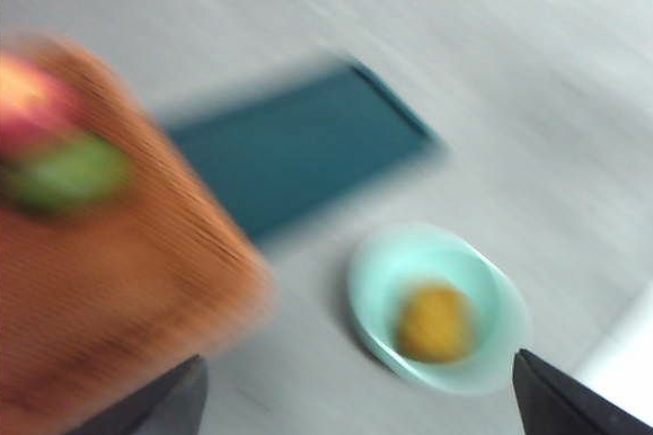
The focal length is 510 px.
Query: If I draw an arrow from the red apple-like fruit seen at (36,107) to the gripper, does it point right or left?
Result: right
Query: Is nudging the green fruit seen at (74,172) to the right in the camera frame the way to close the gap between it and the gripper?
Result: yes
Query: To tow the wicker basket seen at (124,289) closer to the centre of the photo, which side of it should the rope be tied to, left or right?
Result: right
Query: Which side edge of the image, right or left, would the green fruit seen at (74,172) reach if pushed sideways along the longest route out?
Result: right
